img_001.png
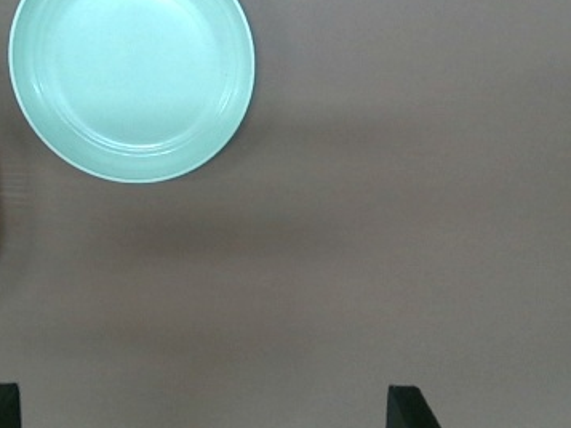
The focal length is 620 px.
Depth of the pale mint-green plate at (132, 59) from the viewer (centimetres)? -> 50.4
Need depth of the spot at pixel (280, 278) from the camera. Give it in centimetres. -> 58.7
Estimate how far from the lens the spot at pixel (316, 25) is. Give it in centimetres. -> 51.1
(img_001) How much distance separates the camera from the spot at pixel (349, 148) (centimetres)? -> 55.0
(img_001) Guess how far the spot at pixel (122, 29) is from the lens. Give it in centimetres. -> 49.4
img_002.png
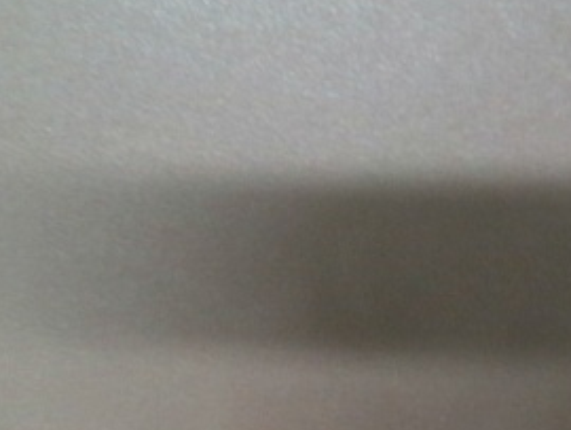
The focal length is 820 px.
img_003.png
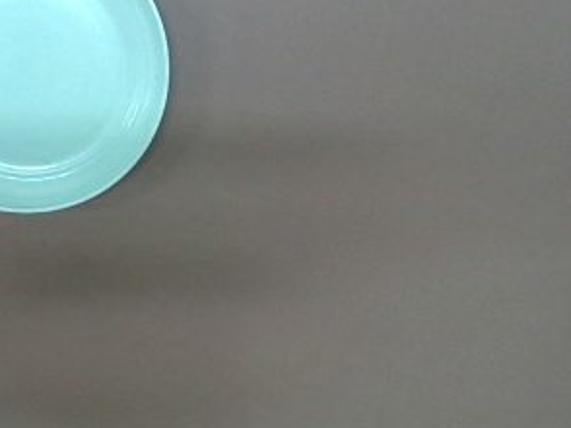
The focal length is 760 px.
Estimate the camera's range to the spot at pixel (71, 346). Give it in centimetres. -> 56.5
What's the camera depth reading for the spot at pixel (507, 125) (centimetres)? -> 57.5
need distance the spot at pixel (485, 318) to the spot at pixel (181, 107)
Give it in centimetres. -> 28.8
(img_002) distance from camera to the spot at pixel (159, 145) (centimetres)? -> 14.2
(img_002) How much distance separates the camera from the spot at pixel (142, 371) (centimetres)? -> 14.9
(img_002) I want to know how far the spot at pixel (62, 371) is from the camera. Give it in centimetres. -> 15.2
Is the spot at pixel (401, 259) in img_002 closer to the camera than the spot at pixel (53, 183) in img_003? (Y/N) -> Y
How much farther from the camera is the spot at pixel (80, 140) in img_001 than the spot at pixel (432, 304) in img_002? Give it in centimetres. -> 37.6
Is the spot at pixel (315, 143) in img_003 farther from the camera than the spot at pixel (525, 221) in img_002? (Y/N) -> Y
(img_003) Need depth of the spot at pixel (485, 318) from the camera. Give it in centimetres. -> 61.9
